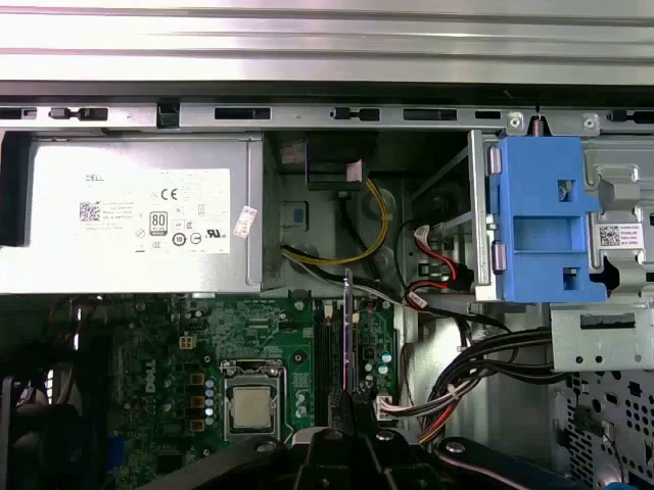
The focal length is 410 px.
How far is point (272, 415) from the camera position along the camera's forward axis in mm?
325

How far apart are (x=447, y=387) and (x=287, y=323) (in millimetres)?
134

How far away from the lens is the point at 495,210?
0.202 meters

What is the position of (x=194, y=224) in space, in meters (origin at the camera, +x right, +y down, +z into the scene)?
(-0.065, -0.013, 0.199)

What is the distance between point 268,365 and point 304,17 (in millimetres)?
252

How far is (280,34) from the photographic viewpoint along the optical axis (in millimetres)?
198

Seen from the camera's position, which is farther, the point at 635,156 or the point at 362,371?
the point at 362,371

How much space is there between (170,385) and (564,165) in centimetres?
31.7

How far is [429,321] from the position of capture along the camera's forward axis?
0.343m

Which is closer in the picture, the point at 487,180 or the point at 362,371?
the point at 487,180

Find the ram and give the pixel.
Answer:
[347, 328]

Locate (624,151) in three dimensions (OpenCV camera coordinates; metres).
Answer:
(0.154, -0.051, 0.207)

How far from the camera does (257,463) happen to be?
0.107 m

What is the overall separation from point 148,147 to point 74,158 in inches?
1.47

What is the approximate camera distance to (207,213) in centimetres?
19.9

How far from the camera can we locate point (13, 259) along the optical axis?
195 mm

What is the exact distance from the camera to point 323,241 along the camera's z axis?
348 millimetres

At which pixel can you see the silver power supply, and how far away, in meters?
(134,214), 0.198 meters
